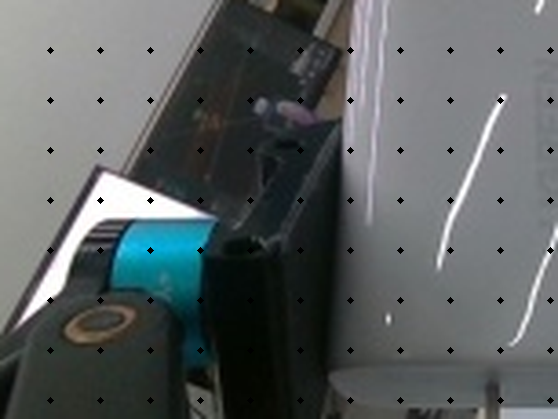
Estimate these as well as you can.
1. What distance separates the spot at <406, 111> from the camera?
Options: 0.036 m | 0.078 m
0.078 m
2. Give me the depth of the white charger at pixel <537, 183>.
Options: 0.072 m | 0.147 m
0.072 m
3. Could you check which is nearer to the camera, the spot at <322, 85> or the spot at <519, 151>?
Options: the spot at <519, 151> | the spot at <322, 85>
the spot at <519, 151>
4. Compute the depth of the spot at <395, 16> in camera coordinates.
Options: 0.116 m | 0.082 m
0.082 m
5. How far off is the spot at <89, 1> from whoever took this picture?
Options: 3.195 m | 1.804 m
3.195 m
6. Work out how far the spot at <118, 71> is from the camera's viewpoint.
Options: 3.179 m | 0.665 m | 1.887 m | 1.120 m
3.179 m
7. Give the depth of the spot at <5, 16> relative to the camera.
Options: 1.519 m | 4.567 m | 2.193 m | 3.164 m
3.164 m
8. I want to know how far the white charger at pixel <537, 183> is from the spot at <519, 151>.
0.004 m
